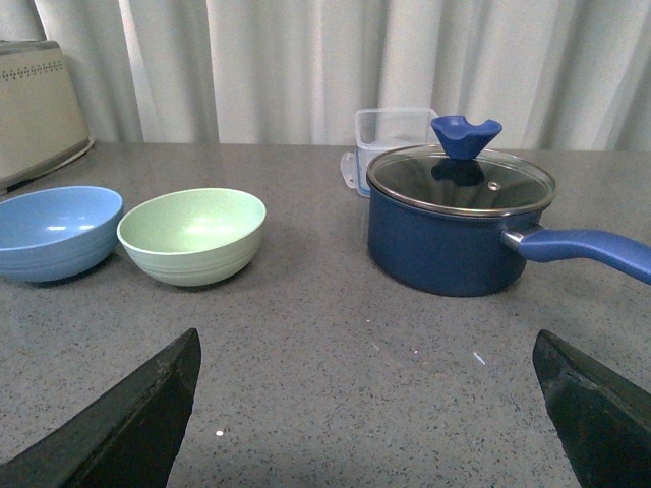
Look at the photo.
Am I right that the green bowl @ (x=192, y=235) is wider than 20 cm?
No
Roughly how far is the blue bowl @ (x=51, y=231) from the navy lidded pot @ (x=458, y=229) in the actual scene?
About 41.0 cm
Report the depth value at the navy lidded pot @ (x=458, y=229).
About 31.8 cm
